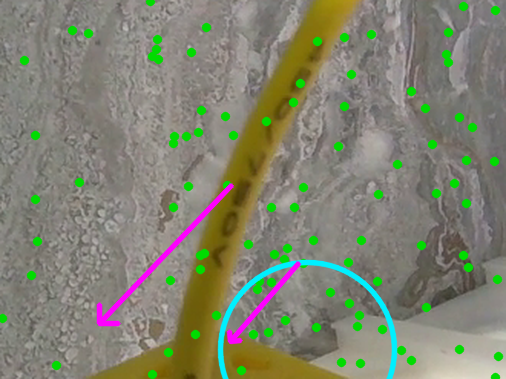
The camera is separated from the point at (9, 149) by 142 millimetres.
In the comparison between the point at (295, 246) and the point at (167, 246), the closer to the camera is the point at (167, 246).
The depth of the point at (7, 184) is 142 millimetres.
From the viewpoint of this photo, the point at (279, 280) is 197 millimetres away.
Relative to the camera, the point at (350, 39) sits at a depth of 220 millimetres.
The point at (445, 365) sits 164 millimetres from the camera.
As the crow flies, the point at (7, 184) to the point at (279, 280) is 93 millimetres.
